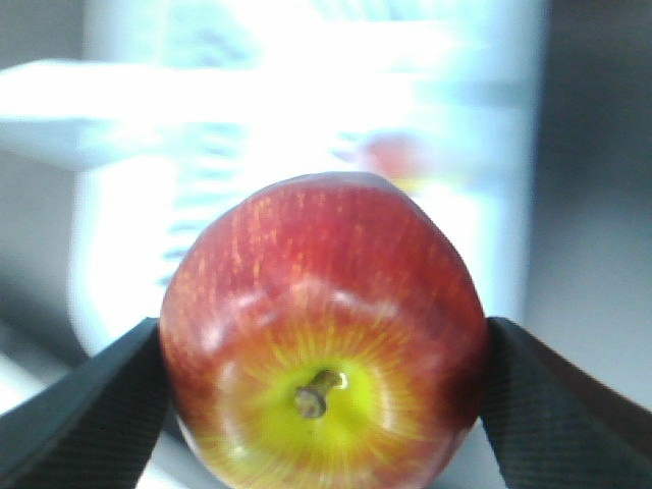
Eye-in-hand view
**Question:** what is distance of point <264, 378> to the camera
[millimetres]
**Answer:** 104

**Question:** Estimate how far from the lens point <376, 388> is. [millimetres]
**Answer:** 105

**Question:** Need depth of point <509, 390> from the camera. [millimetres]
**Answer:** 105

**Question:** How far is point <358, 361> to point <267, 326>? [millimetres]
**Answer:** 20

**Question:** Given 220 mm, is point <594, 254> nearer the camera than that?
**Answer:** nope

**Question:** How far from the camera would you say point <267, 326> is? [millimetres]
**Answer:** 100

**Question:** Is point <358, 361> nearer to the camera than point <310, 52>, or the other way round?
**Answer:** point <358, 361>

